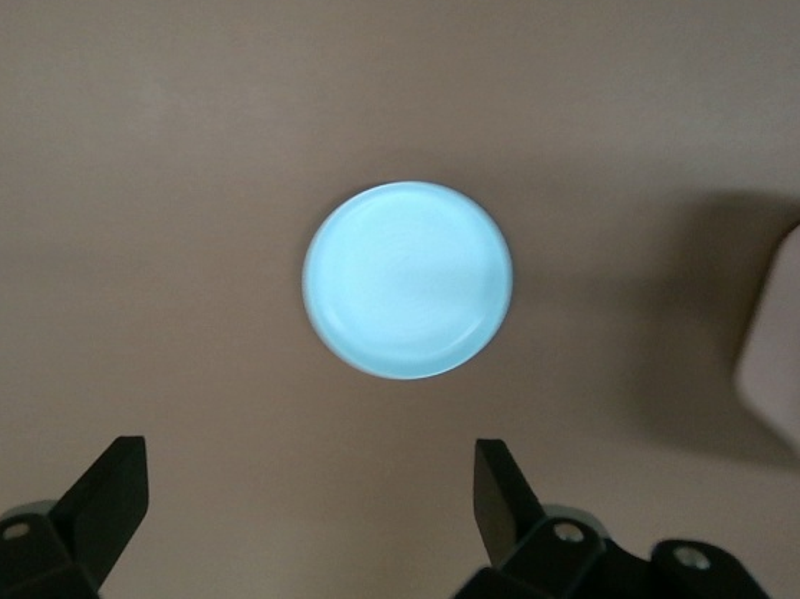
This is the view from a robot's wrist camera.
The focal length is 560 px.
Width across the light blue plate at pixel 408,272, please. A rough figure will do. Maybe 19 cm.
